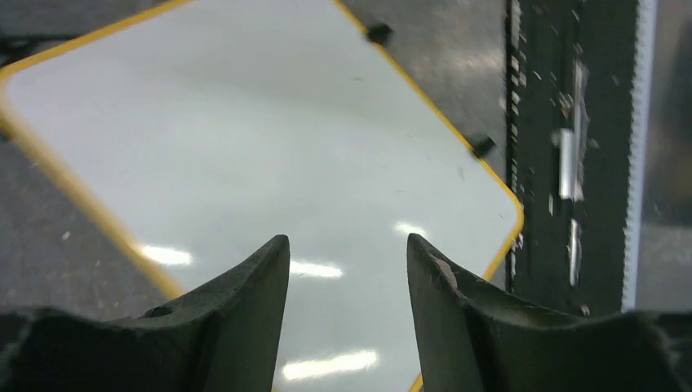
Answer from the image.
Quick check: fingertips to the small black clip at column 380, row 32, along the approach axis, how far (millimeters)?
270
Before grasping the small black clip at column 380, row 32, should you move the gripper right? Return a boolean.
True
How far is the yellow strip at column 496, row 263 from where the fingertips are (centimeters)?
22.2
